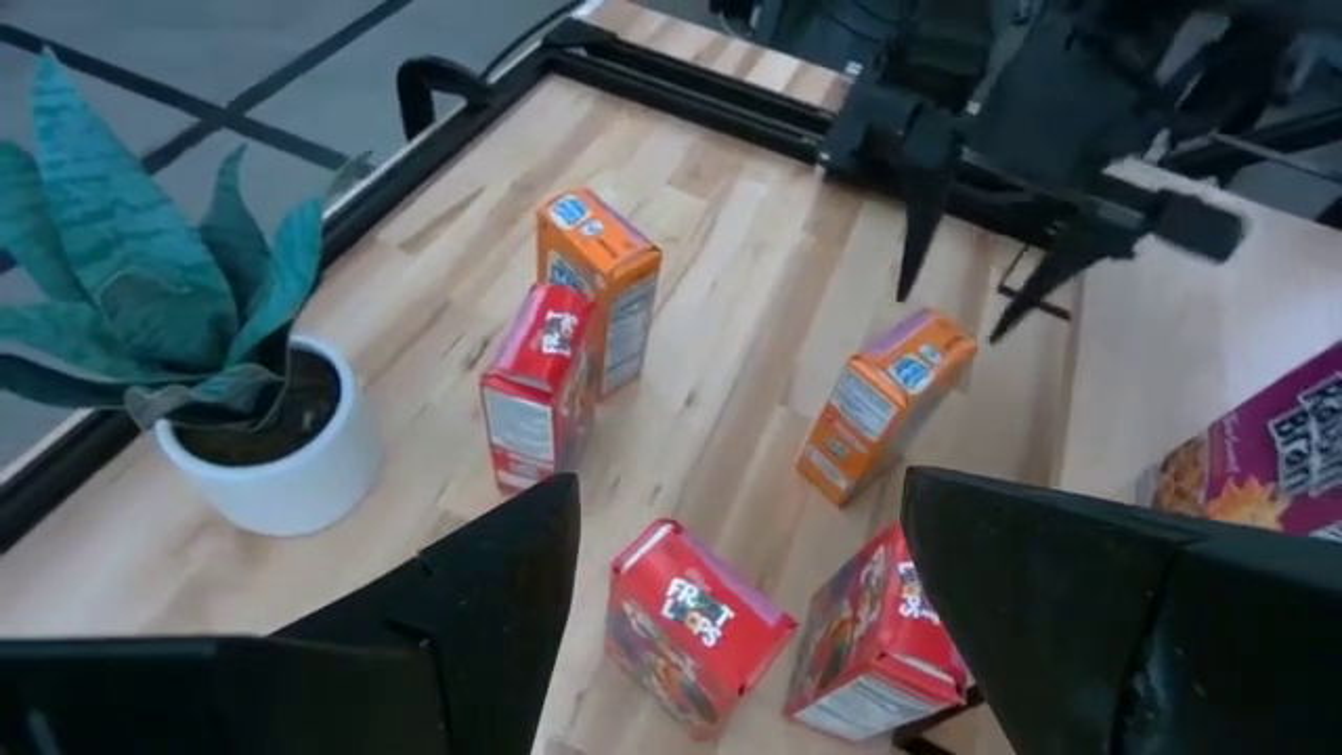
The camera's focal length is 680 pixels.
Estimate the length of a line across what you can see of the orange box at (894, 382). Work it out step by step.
True size ≈ 13.8 cm
Edge pixels: (816, 484), (944, 317)
Apparent size = √((944 − 816)² + (484 − 317)²) = 210 px
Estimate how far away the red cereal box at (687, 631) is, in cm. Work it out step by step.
True size ≈ 7.4 cm
Edge pixels: (613, 570), (752, 685)
Apparent size = √((752 − 613)² + (685 − 570)²) = 180 px
Depth = focal length × true size ÷ apparent size = 680 × 7.4 ÷ 180 = 28.0 cm
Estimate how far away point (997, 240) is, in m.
0.648
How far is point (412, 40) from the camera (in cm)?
226.6
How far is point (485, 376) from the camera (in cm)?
34.3
